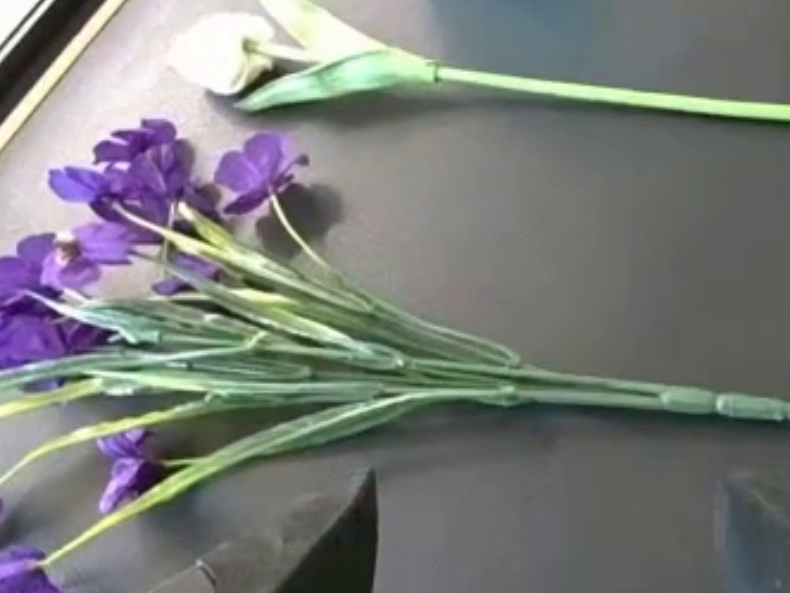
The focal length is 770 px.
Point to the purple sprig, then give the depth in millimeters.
172,348, 258 mm

